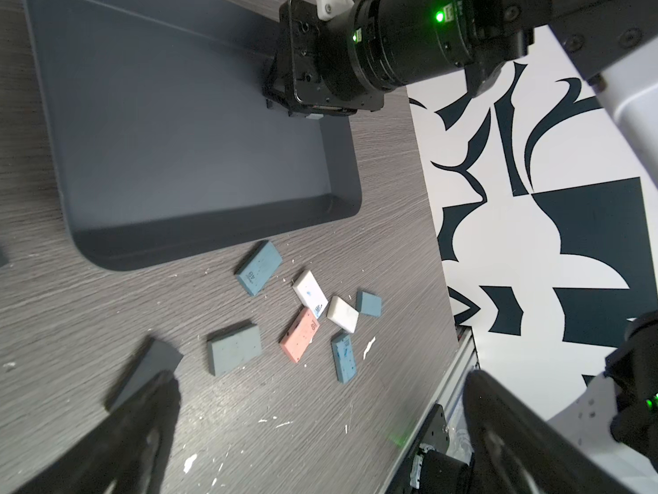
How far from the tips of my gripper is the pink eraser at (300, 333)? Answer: The distance from the fingertips to the pink eraser at (300, 333) is 216 millimeters.
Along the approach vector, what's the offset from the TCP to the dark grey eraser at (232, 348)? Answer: Measured along the approach axis, the fingertips are short of the dark grey eraser at (232, 348) by 113 millimeters.
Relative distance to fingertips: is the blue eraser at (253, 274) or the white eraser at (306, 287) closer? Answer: For the blue eraser at (253, 274) versus the white eraser at (306, 287), the item nearer the tool tip is the blue eraser.
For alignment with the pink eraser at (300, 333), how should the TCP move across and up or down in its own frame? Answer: In the gripper frame, pointing the fingers straight at the pink eraser at (300, 333) calls for a shift of 15 millimeters to the left and 145 millimeters down.
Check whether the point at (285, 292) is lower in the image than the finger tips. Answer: No.
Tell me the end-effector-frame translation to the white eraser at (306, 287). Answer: Using the gripper's own axes, the move from the fingertips to the white eraser at (306, 287) is 10 millimeters to the left, 114 millimeters down and 190 millimeters forward.
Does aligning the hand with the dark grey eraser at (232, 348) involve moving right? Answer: no
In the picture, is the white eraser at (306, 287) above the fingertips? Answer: Yes.
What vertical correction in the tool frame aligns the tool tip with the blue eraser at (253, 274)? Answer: For the arm to point straight at the blue eraser at (253, 274), its up/down shift in gripper coordinates is 73 millimeters down.
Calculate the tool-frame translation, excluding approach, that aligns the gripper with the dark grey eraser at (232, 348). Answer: Aligning the claw with the dark grey eraser at (232, 348) in the end effector's frame takes 69 millimeters to the left and 111 millimeters down.
